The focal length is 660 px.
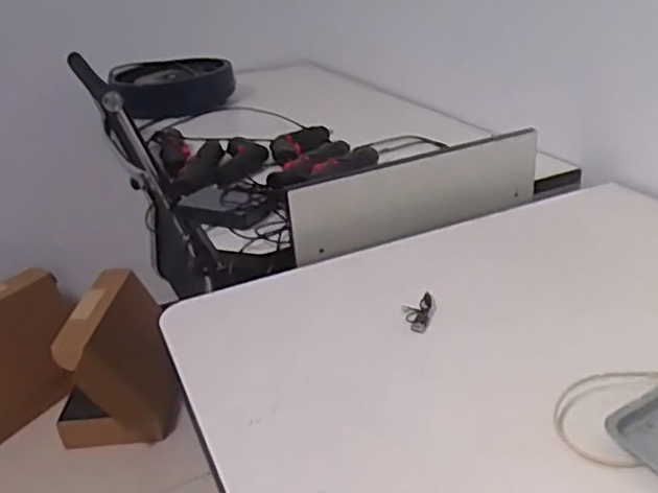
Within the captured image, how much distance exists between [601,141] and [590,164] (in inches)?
1.98

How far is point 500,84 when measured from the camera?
174.7 cm

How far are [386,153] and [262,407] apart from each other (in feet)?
2.033

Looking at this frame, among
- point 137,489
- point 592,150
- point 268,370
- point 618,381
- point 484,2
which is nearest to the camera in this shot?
point 618,381

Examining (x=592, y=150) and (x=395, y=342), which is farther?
(x=592, y=150)

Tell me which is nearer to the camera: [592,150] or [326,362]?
[326,362]

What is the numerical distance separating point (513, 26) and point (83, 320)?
4.235 ft

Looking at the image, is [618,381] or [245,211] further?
[245,211]

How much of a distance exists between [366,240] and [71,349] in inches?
31.73

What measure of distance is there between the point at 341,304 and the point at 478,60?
1.210 meters

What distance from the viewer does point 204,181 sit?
107.7cm

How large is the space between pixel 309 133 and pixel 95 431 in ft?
2.867

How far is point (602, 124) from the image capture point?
1.004m

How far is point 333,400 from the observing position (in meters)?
0.601

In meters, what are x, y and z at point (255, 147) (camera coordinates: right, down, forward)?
(-0.126, -0.170, 1.133)

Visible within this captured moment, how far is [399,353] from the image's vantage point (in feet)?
2.121

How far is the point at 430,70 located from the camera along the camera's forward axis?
1.743 m

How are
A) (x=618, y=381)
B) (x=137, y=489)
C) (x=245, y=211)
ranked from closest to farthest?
(x=618, y=381) → (x=245, y=211) → (x=137, y=489)

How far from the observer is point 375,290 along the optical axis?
0.737m

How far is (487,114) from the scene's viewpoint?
1.787 meters

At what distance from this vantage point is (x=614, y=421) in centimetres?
51.9

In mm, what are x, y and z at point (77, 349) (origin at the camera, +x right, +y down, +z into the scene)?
(-541, 221, 1420)

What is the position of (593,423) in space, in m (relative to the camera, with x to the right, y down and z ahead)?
(0.213, 0.142, 0.530)
